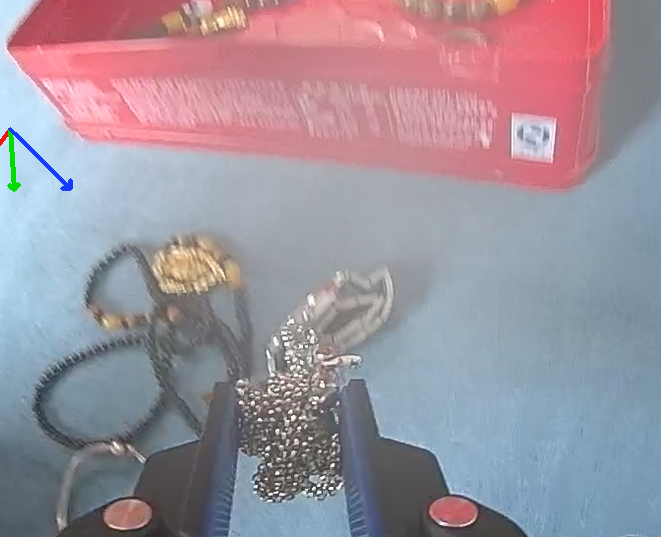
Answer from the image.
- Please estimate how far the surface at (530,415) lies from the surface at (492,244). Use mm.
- 62 millimetres.
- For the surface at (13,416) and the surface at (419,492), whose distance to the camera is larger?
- The surface at (13,416).
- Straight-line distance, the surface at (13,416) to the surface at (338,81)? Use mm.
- 183 millimetres.
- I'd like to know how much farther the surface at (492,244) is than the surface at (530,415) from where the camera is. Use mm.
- 30 millimetres.
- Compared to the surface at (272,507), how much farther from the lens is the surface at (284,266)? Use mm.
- 41 millimetres.
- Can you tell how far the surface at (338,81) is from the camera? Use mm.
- 193 millimetres.
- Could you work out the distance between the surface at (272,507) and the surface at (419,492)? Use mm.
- 110 millimetres.
